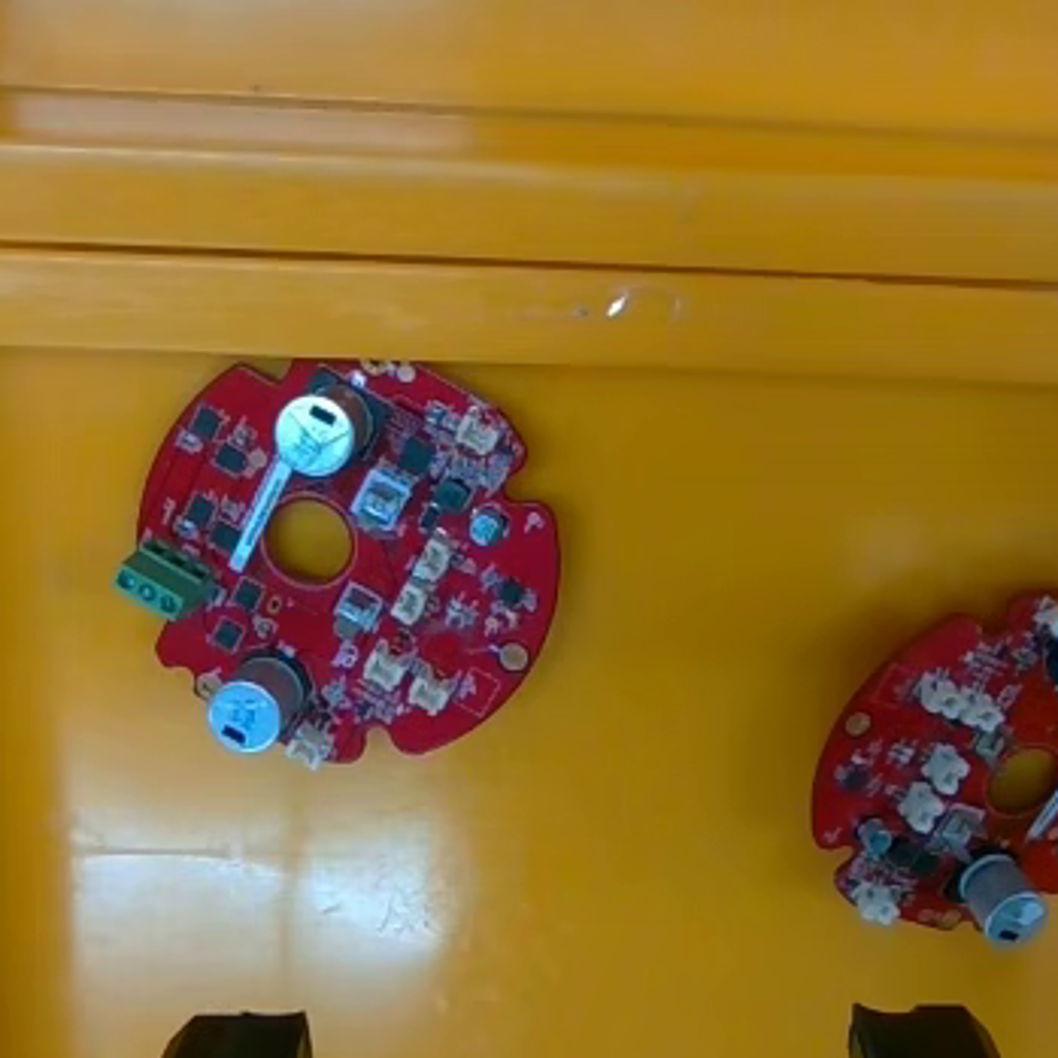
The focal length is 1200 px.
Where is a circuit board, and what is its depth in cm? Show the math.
Position in the image: (438, 598)
Opposite edges: (167, 435), (529, 669)
Size in pixels = sqrt((529 - 167)**2 + (669 - 435)**2) = 431 px
Physical size ~ 9.1 cm
Depth = focal length * physical size / size in pixels = 1200 * 9.1 / 431 = 25.3 cm
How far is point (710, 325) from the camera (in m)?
0.186
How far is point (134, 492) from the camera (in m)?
0.258
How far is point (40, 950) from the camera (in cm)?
29.6
